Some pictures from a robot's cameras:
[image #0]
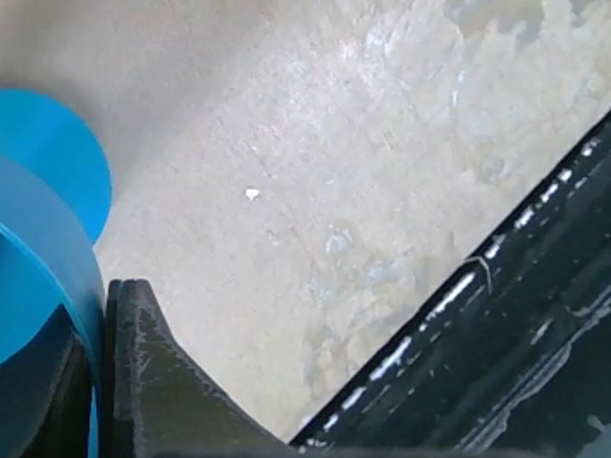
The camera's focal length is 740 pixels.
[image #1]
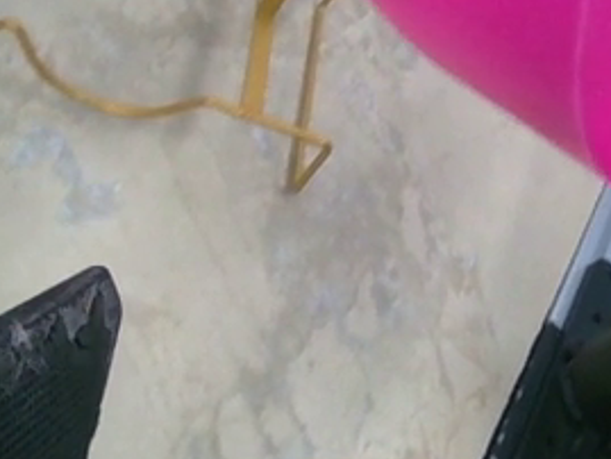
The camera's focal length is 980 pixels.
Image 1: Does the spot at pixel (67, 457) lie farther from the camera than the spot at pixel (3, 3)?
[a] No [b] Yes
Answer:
a
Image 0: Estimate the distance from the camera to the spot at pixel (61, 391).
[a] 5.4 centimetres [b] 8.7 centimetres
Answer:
b
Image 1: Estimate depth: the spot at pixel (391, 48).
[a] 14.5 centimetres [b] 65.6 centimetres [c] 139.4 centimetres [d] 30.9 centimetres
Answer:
b
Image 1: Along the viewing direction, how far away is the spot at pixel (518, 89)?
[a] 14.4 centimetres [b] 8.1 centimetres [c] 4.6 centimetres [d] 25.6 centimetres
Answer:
a
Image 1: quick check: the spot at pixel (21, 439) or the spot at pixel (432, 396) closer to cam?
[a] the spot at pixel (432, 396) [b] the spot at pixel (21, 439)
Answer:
b
